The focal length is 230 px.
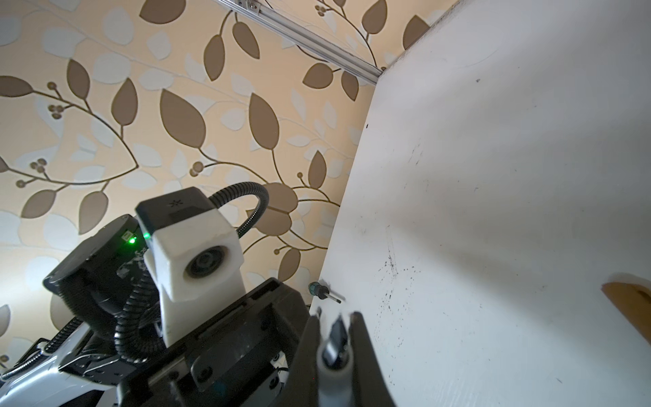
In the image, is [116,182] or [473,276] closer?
[473,276]

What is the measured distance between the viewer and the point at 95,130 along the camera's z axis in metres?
0.565

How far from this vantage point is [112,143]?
0.576 meters

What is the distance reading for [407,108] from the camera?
45.4 centimetres

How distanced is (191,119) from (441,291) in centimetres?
69.4

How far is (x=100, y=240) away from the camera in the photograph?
0.164 meters

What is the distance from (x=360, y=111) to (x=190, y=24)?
0.520 metres

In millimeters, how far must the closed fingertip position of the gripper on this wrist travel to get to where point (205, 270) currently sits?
66

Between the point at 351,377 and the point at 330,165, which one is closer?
the point at 351,377

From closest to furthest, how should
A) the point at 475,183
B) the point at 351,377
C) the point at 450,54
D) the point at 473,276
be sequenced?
the point at 351,377, the point at 473,276, the point at 475,183, the point at 450,54

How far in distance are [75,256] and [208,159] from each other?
1.707ft

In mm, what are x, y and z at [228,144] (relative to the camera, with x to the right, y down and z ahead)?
(-300, -142, 649)

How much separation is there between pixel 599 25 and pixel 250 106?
669 mm

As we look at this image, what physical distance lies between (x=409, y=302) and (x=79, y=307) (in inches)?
12.34

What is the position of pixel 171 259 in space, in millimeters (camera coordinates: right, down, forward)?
(-67, 24, 94)

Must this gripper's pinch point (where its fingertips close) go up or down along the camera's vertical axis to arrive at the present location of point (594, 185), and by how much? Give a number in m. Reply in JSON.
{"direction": "up", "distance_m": 0.058}

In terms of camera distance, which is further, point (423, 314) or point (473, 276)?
point (423, 314)

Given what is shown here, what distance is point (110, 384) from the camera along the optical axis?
7.80 inches

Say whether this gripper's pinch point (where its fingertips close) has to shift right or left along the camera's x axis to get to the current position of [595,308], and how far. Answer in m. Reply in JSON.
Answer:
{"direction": "right", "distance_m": 0.167}

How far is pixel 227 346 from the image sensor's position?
0.449 feet

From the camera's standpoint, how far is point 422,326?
26.8cm

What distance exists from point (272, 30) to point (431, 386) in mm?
816

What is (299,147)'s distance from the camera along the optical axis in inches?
27.74

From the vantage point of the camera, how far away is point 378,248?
0.408 meters

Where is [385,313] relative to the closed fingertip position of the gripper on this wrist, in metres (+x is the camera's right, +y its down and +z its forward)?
(0.078, 0.111, 0.243)

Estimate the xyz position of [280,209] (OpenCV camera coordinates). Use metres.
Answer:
(-0.163, 0.033, 0.701)

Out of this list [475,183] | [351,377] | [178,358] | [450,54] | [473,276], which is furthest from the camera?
[450,54]
